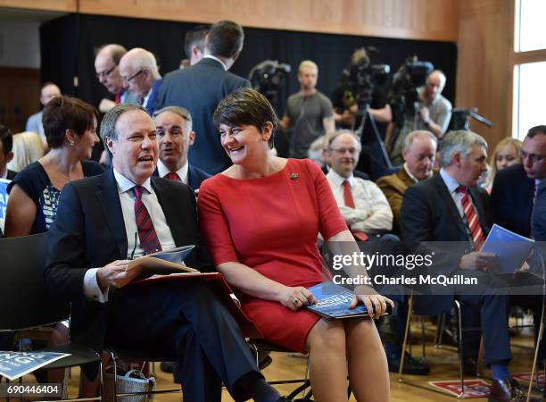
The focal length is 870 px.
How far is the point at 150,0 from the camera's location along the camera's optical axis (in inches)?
364

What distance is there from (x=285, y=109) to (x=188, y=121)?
5217mm

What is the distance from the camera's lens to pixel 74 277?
2832 mm

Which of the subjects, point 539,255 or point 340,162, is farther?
point 340,162

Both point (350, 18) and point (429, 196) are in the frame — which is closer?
point (429, 196)

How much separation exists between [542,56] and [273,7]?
3117 millimetres

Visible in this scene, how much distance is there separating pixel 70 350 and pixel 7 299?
0.34 metres

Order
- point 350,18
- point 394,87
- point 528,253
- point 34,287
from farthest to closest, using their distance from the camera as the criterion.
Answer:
point 350,18
point 394,87
point 528,253
point 34,287

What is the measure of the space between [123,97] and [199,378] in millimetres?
3410

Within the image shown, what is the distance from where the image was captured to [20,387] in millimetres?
2758

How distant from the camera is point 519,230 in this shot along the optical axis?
4719mm

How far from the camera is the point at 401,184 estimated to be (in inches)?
221

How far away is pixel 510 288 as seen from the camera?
4285 mm

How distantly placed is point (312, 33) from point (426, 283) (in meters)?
6.14

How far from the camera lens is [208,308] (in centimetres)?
275

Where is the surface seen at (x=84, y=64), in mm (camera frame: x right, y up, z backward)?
(-1930, 1392, -8859)

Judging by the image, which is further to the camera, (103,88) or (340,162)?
(103,88)

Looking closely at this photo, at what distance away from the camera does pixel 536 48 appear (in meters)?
9.98

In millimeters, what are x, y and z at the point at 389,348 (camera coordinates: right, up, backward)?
(658, -834, -4895)

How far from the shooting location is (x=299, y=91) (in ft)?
33.2

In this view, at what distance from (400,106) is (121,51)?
322 centimetres

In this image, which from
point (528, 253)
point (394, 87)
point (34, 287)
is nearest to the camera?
point (34, 287)

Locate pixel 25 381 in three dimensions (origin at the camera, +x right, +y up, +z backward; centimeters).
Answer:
(-121, -88, -424)
